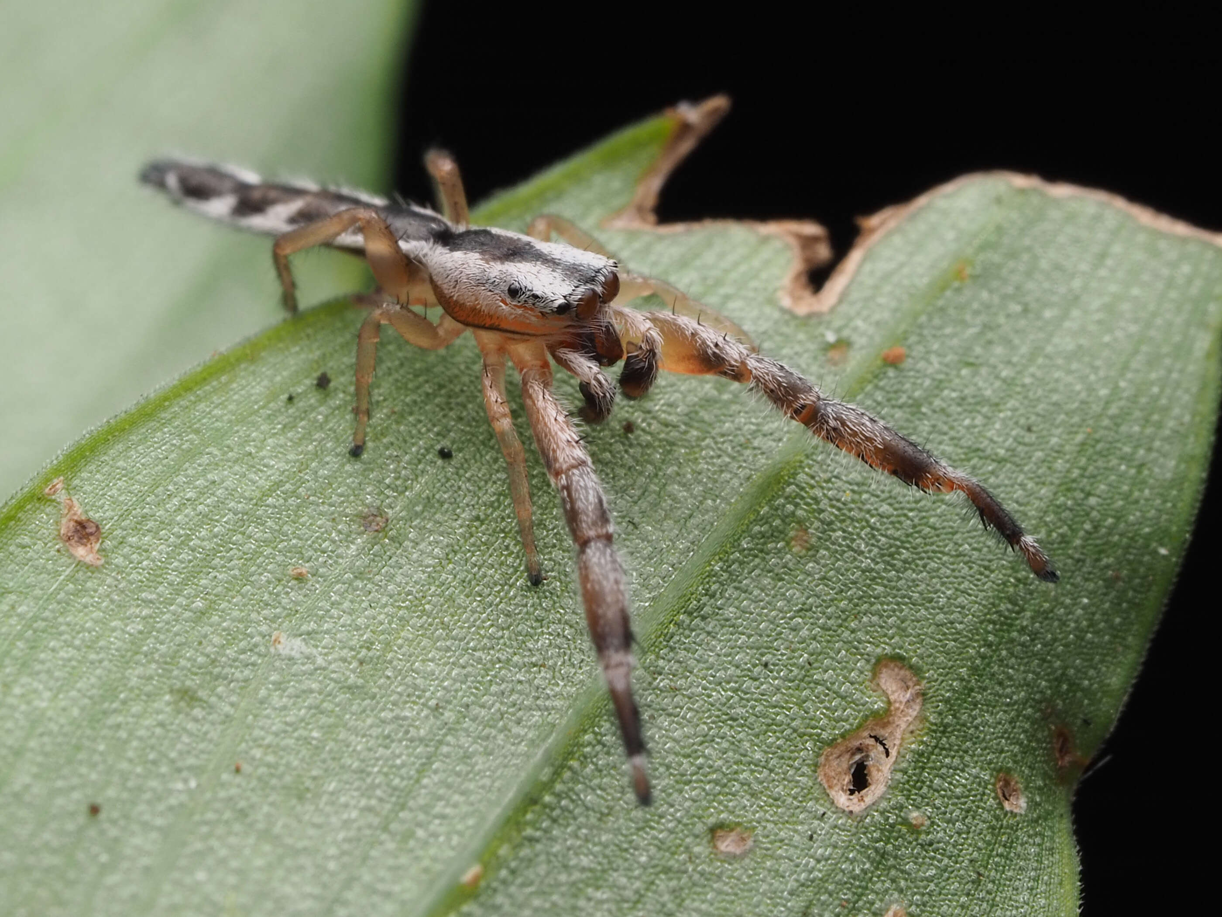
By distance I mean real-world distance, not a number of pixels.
Q1. How much distance lies between the spot at x=621, y=150 and the spot at x=50, y=87, point to point?
A1. 1.0 cm.

Q2. From where this photo was taken, how far away is the jumping spider located at x=537, y=334?
A2. 2.2 cm.

Q3. How far is the jumping spider located at x=537, y=334 from the spot at x=1, y=95?
A3. 1.0 cm.

Q4. Does the spot at x=1114, y=326 sit beyond the 1 cm mark from the camera? True or false?
A4. True.

Q5. From this vantage point, how far off is the spot at x=621, y=150?
A5. 2.5 cm.

Q6. Give me the range from the camera to the spot at x=50, y=87.
A6. 2.4 cm.

